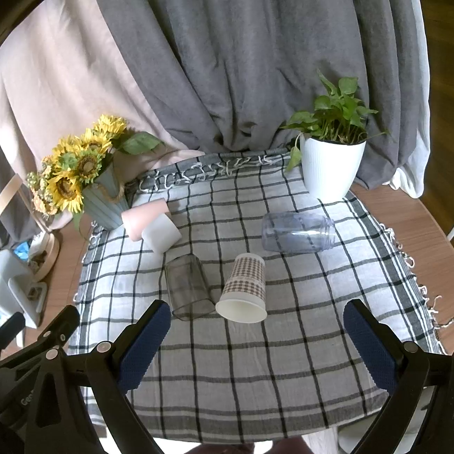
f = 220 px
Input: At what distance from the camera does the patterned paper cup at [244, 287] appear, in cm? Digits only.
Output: 29.0
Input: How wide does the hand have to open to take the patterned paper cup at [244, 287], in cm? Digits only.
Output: 6.0
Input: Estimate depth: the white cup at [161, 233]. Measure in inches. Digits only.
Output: 15.2
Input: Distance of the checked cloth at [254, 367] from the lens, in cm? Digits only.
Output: 27.5
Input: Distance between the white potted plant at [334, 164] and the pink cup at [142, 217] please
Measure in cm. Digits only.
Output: 40.9
